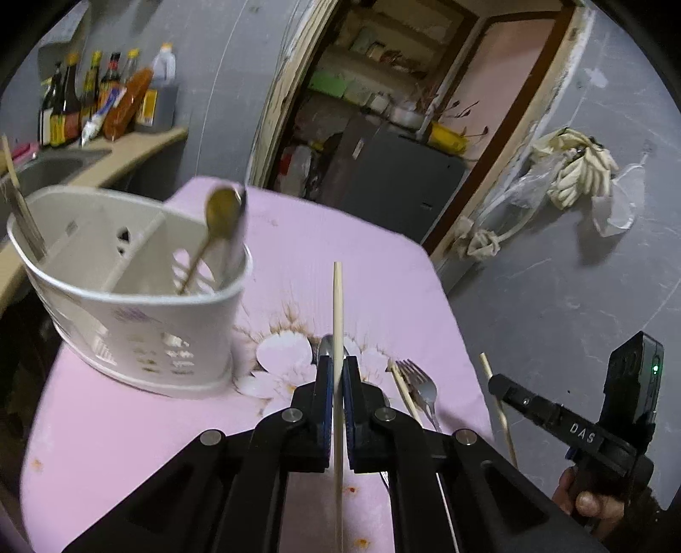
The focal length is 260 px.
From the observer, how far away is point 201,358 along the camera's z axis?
144mm

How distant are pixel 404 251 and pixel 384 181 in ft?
2.456

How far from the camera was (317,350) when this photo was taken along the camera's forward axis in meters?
0.251

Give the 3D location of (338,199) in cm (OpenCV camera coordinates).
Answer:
(1.1, -46.3, 119.4)

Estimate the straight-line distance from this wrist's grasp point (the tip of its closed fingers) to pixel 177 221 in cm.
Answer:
12.4

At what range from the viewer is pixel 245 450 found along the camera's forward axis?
0.061 metres

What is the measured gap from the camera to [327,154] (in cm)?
152.6

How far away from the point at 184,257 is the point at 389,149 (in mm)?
1049

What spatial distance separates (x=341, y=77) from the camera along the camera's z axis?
1.386 metres

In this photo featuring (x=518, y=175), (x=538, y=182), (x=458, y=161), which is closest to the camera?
(x=538, y=182)

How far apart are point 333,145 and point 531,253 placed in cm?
130.0

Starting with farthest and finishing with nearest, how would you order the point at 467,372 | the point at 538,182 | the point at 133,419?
1. the point at 538,182
2. the point at 467,372
3. the point at 133,419

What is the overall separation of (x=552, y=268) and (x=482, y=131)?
2.753 feet

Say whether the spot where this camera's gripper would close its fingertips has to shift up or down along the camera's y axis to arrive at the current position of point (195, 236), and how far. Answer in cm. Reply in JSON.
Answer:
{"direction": "up", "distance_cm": 7.1}

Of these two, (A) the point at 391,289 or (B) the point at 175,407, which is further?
(A) the point at 391,289

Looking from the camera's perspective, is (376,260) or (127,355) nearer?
(127,355)

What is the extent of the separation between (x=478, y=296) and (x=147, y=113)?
1186 mm

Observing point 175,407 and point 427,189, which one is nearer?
point 175,407

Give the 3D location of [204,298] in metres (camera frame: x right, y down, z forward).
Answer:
(-0.056, 0.001, 0.102)

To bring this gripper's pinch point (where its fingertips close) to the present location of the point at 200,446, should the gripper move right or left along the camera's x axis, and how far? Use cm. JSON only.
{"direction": "left", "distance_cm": 3.7}

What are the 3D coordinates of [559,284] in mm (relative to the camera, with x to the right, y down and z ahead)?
(635, -35, 543)

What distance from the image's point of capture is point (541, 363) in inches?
21.78

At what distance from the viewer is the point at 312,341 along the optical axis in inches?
10.08

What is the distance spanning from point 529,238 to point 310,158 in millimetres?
1342

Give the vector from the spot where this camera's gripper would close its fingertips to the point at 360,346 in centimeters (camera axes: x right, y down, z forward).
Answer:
(2.6, 2.0, 15.2)

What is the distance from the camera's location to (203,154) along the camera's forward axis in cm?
59.9

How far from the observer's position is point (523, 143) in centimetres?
57.8
